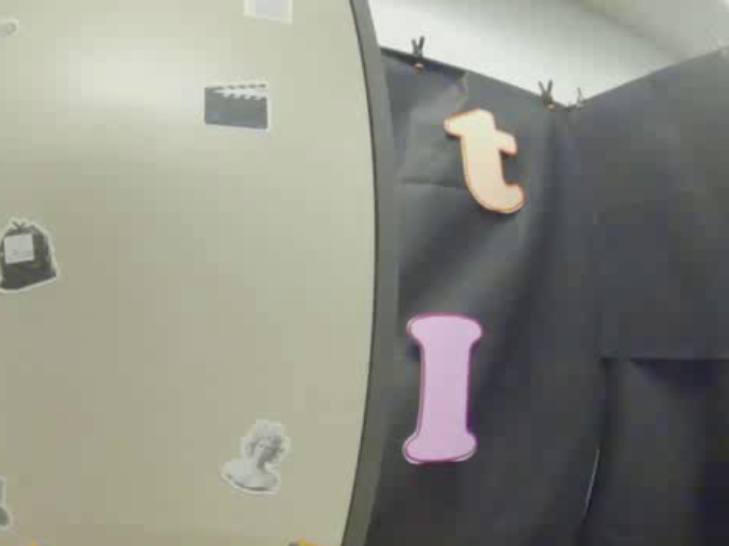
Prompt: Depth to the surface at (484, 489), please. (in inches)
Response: 37.8

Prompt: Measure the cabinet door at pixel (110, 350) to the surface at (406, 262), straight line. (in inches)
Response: 30.8

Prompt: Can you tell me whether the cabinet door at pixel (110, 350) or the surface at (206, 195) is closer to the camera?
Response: cabinet door at pixel (110, 350)

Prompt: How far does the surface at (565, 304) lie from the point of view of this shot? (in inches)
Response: 38.6

